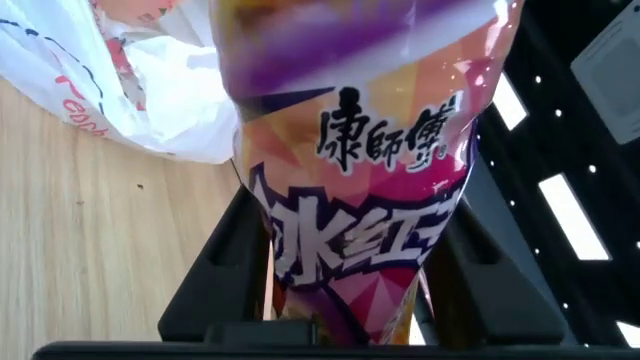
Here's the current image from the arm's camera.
point [198, 324] distance to camera (cm):
6.8
more distant: point [77, 251] or point [182, 237]:
point [182, 237]
spatial distance point [328, 295] to point [198, 324] (cm):
3.1
depth reading for point [293, 117] (cm):
6.0
